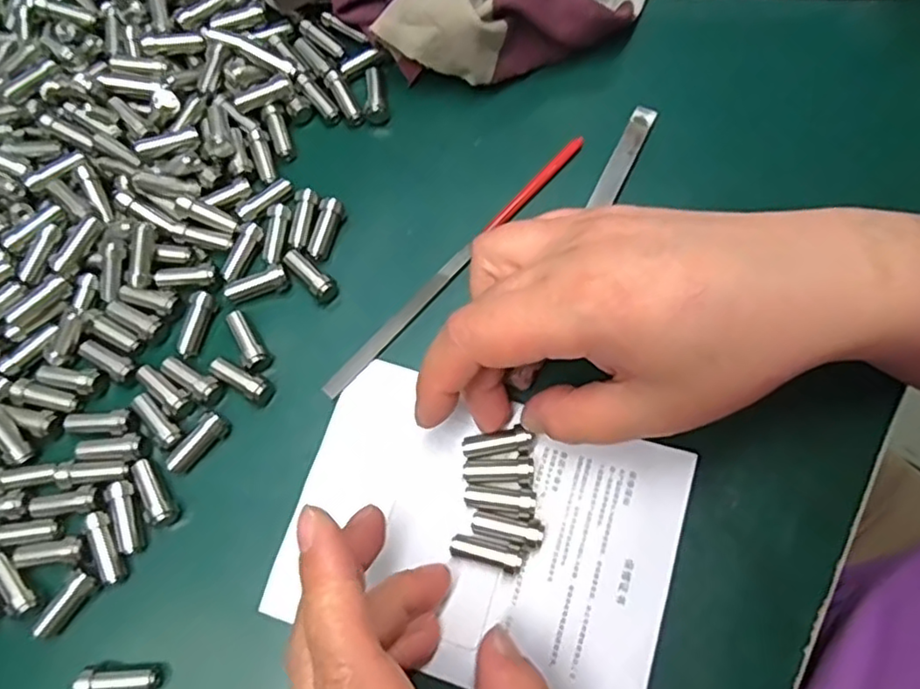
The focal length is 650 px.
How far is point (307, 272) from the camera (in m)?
0.273
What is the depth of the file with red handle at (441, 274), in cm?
27.8
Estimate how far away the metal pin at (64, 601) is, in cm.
23.9
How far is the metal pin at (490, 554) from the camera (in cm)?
23.9
